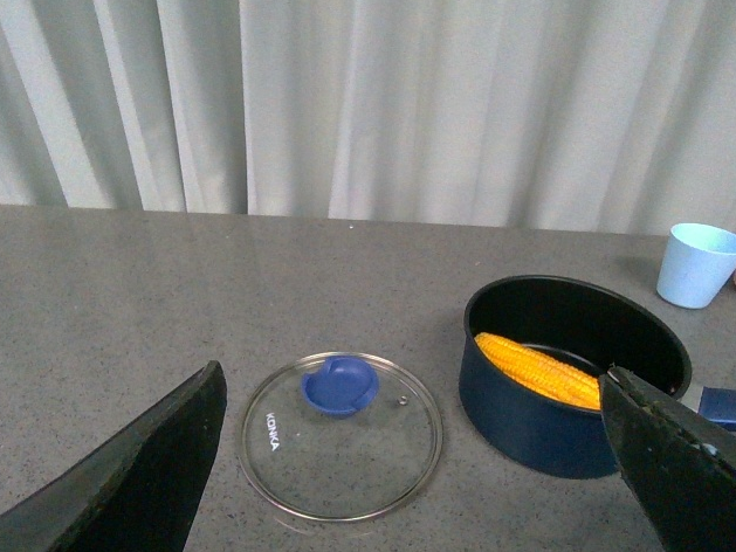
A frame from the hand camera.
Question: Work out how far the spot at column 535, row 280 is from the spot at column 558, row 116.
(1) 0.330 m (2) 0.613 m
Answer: (1) 0.330 m

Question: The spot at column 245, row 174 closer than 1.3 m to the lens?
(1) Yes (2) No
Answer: (1) Yes

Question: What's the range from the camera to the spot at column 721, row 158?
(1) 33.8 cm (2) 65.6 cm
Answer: (2) 65.6 cm

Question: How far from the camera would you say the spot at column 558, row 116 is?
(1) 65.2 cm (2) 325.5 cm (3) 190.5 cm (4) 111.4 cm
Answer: (1) 65.2 cm

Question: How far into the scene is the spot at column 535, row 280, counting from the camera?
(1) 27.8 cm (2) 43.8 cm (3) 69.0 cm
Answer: (2) 43.8 cm

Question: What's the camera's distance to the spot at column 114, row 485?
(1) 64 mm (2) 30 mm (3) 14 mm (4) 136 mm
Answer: (1) 64 mm

